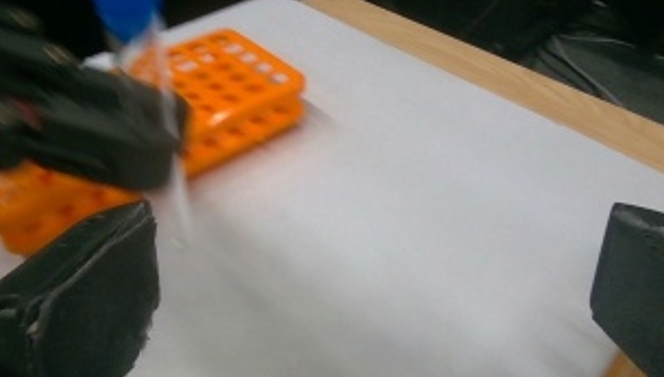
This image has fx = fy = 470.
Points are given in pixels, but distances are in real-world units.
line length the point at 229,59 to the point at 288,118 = 7.3 centimeters
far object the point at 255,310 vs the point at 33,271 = the point at 255,310
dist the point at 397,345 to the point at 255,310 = 8.5 centimeters
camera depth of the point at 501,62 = 52.4 centimeters
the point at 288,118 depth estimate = 39.0 centimeters
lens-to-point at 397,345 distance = 26.4 centimeters
